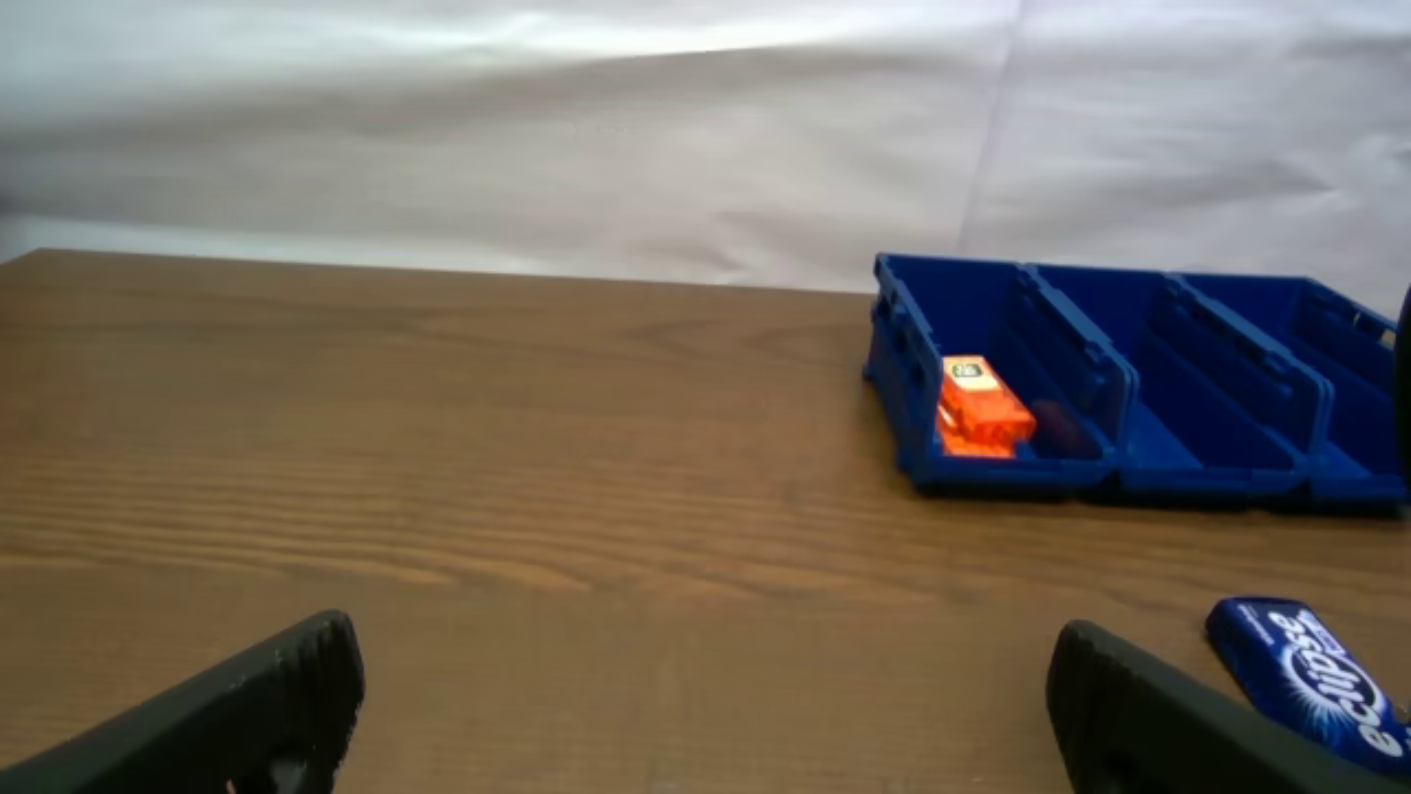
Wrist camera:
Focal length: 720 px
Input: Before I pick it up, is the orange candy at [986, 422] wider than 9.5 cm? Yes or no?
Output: No
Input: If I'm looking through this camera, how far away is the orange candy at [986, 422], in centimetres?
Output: 38.1 cm from the camera.
